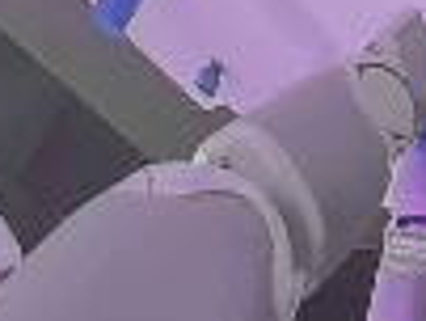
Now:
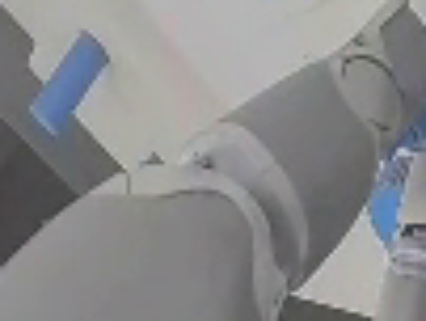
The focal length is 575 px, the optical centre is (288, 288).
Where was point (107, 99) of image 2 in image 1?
[166, 1]
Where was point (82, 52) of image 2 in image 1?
out of view
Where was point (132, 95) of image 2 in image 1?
out of view
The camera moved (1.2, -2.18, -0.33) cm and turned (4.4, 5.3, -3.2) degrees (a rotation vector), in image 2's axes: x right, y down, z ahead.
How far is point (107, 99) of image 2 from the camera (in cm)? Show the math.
Match in image 1: (166, 1)
Lens distortion: too large to triangulate
Depth ≈ 28.4 cm
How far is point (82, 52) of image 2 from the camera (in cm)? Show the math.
Match in image 1: out of view, so can't triangulate
Depth ≈ 23.4 cm
